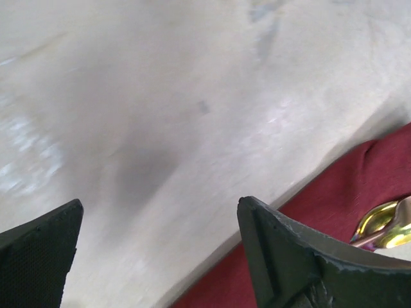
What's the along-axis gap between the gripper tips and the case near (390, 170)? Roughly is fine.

About 5 cm

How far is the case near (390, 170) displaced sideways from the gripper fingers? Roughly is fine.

17 cm right

